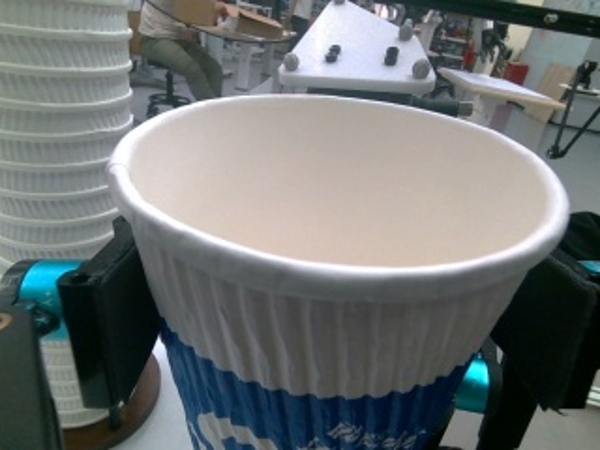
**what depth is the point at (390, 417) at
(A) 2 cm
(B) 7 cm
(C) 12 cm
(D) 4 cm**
(B) 7 cm

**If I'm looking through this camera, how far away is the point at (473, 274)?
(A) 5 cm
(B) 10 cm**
(A) 5 cm

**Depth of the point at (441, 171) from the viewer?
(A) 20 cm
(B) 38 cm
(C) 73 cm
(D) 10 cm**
(D) 10 cm

